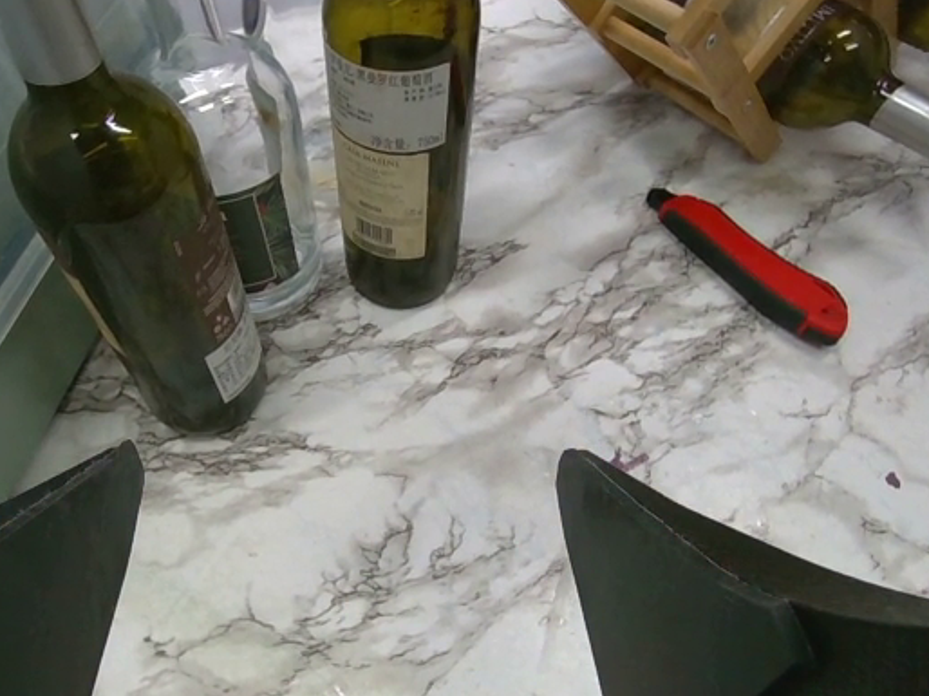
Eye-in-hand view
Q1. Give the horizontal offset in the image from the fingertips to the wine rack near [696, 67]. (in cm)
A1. 17.3 right

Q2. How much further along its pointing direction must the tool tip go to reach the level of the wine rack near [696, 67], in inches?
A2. 10.9

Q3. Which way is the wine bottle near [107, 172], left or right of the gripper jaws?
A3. left

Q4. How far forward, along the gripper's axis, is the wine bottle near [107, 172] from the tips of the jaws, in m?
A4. 0.142

